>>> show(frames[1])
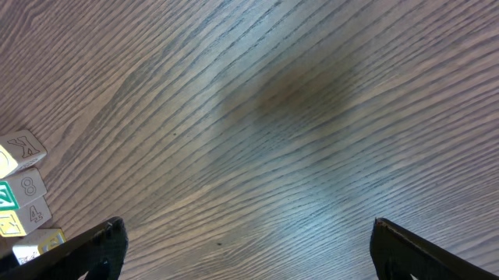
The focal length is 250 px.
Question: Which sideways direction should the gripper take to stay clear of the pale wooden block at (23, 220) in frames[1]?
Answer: Right

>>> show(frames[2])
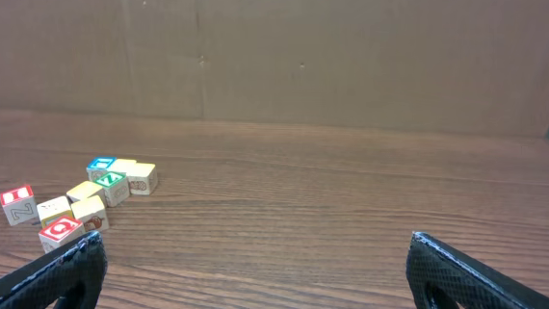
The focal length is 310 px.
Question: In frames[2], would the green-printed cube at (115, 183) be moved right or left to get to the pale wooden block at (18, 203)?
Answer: Left

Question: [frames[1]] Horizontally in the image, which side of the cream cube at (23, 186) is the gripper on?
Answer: Right

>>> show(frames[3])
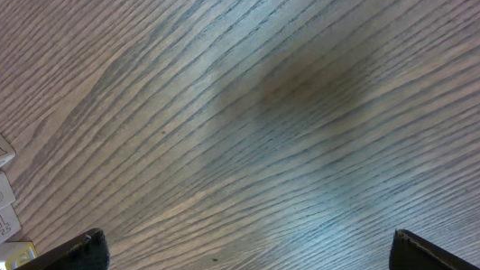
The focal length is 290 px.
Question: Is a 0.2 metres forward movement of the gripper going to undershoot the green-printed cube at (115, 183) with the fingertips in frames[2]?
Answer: Yes

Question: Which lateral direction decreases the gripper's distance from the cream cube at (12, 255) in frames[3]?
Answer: Left

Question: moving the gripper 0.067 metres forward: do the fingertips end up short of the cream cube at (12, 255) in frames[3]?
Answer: Yes

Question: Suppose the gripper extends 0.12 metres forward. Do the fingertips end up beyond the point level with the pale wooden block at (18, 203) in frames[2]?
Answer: No

